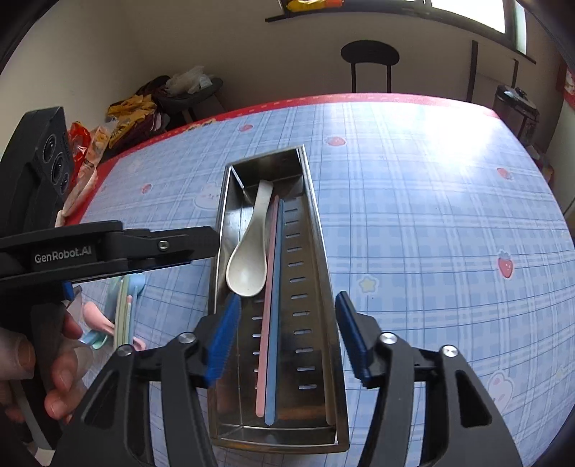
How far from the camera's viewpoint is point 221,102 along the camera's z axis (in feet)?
3.470

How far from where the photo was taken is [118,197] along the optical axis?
0.395m

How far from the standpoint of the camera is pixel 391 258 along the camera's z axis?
0.618ft

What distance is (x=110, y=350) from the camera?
7.98 inches

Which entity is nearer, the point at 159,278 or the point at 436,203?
the point at 436,203

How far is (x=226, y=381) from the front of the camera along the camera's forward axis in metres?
0.146

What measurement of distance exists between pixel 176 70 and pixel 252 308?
1.348m

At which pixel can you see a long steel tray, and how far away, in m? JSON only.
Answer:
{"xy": [302, 323], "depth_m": 0.179}

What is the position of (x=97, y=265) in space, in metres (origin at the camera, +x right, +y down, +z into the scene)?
(-0.073, 0.010, 0.062)

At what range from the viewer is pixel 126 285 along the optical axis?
0.222 meters

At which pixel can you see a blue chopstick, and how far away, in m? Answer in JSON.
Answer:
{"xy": [275, 323], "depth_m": 0.180}

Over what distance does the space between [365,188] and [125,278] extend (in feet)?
1.029

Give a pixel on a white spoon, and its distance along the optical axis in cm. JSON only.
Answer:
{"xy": [248, 266], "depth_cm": 20.6}

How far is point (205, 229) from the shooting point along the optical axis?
124 mm

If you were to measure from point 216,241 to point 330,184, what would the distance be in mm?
169

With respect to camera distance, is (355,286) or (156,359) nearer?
(156,359)

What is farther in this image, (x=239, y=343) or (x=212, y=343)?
(x=239, y=343)

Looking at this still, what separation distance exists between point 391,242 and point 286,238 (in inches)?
4.14

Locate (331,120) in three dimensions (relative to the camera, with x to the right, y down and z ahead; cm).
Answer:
(7.7, -19.9, 32.7)

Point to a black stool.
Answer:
(370,54)

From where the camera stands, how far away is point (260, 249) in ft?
0.713
